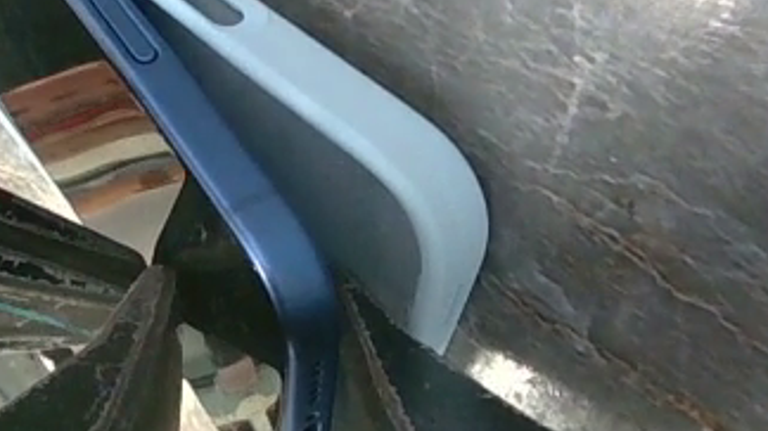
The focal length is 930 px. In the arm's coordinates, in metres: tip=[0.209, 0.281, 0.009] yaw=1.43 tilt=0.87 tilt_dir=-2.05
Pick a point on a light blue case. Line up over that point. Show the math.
Light blue case: pixel (385, 193)
Spot straight below the gripper: (317, 248)
Offset right in the image ~ 0.025 m
Offset up in the image ~ 0.033 m
Image right, in the arm's axes = (cos(yaw), sin(yaw)) = (cos(1.43), sin(1.43)) = (0.140, 0.990)
Image up, in the arm's axes = (-sin(yaw), cos(yaw)) = (-0.990, 0.140)
Move = offset right * image right + offset up * image up = 0.025 * (0.140, 0.990) + 0.033 * (-0.990, 0.140) = (-0.029, 0.029) m
New position = tip + move = (0.209, 0.281) + (-0.029, 0.029) = (0.180, 0.310) m
Length of the move = sqrt((-0.029)**2 + 0.029**2) = 0.041 m
Lined up before moving (within 0.02 m)? 0.041 >= 0.02, so no
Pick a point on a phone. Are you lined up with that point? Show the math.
Phone: pixel (36, 31)
Spot straight below the gripper: (317, 248)
Offset right in the image ~ -0.054 m
Offset up in the image ~ 0.026 m
Image right, in the arm's axes = (cos(yaw), sin(yaw)) = (cos(1.43), sin(1.43)) = (0.140, 0.990)
Image up, in the arm's axes = (-sin(yaw), cos(yaw)) = (-0.990, 0.140)
Move = offset right * image right + offset up * image up = -0.054 * (0.140, 0.990) + 0.026 * (-0.990, 0.140) = (-0.033, -0.050) m
New position = tip + move = (0.209, 0.281) + (-0.033, -0.050) = (0.176, 0.231) m
Length of the move = sqrt((-0.033)**2 + (-0.050)**2) = 0.060 m
Lined up (within 0.02 m)? 0.060 >= 0.02, so no
